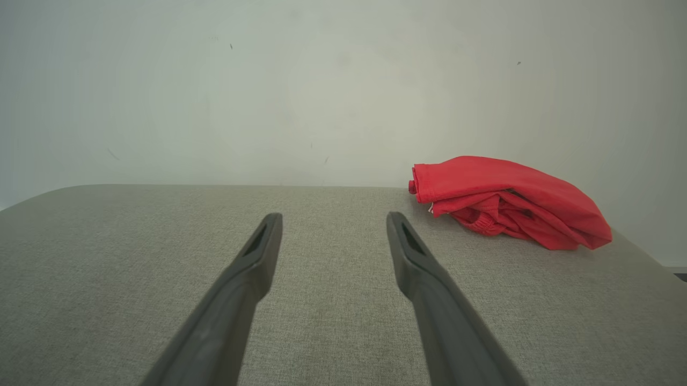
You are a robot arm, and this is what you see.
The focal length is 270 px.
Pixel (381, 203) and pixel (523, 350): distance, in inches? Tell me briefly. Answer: The straight-line distance between pixel (381, 203) and pixel (523, 350) is 9.3 in.
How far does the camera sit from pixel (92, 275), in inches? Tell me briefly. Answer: The estimated depth of pixel (92, 275) from the camera is 10.2 in.
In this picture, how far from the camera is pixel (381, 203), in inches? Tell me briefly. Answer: The range from the camera to pixel (381, 203) is 15.4 in.
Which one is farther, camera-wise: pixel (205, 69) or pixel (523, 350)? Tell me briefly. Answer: When pixel (205, 69) and pixel (523, 350) are compared by camera distance, the farther is pixel (205, 69).
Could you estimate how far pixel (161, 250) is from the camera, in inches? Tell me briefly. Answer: The camera is separated from pixel (161, 250) by 11.5 in.
